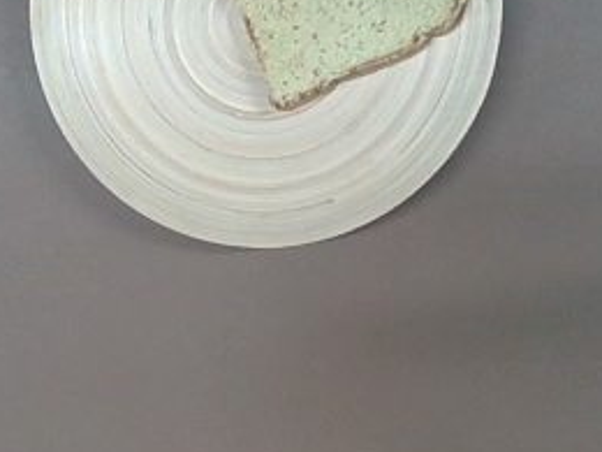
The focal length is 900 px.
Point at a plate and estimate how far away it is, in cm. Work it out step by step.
Location: (153, 86)
Edge pixels: (31, 3), (501, 3)
Size in pixels = 501 - 31 = 470 px
True size: about 30.0 cm
Distance from the camera = focal length * true size / size in pixels = 900 * 30.0 / 470 = 57.4 cm
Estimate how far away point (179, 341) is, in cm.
65.2
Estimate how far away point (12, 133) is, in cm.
63.2
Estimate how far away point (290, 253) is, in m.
0.637
